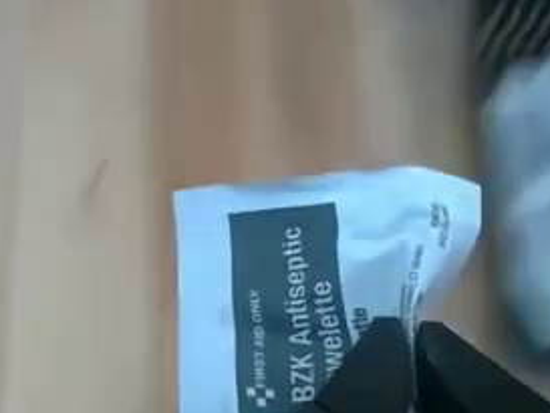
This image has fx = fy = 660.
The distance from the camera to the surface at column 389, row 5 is 25.7 cm.
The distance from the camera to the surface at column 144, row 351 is 19.8 cm.
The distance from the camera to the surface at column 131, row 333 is 20.0 cm.
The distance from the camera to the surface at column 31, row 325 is 20.3 cm.
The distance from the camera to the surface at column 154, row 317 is 20.3 cm.
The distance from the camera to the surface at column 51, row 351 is 19.9 cm.
